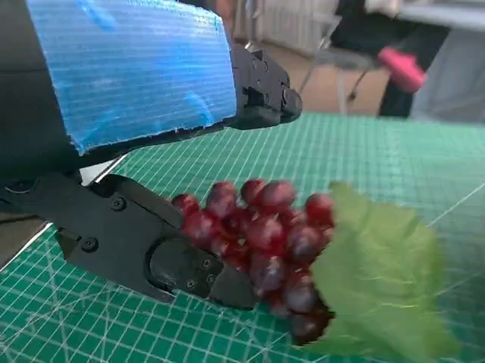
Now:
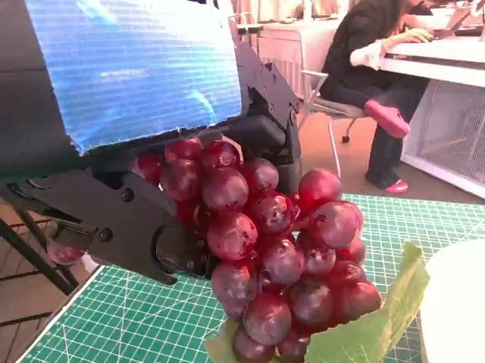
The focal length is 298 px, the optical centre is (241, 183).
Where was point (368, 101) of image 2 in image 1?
[382, 51]
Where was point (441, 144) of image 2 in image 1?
[454, 100]
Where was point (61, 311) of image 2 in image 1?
[44, 225]
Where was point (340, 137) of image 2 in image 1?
[347, 92]
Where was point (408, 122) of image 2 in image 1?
[423, 72]
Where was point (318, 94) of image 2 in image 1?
[329, 41]
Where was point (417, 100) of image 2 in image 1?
[436, 49]
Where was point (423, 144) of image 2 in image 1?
[434, 103]
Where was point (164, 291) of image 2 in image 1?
hidden
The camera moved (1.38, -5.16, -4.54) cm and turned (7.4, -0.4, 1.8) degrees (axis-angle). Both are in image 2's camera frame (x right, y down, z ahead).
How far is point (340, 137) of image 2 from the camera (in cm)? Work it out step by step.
Same point in image 1: (347, 92)
Lens distortion: small
Without the rotation = (347, 92) rotated by (-7.4, 0.4, -1.8) degrees = (344, 129)
Parallax in y = 129 − 137 = -8 px, too small to triangulate
Estimated depth ≈ 247.4 cm
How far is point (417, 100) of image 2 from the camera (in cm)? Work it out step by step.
Same point in image 1: (436, 49)
Lens distortion: small
Without the rotation = (436, 49) rotated by (-7.4, 0.4, -1.8) degrees = (426, 87)
Parallax in y = 87 − 100 = -13 px
Pixels from centre = 87 − 183 = -96 px
Depth = (focal length × move down − pixels from centre × move ahead) ÷ parallax = (298 × (-5.16) − (-96) × (-4.54)) ÷ (-13) = (-1537.68 − 435.84) ÷ (-13) = -1973.52 ÷ (-13) = 151.8 cm
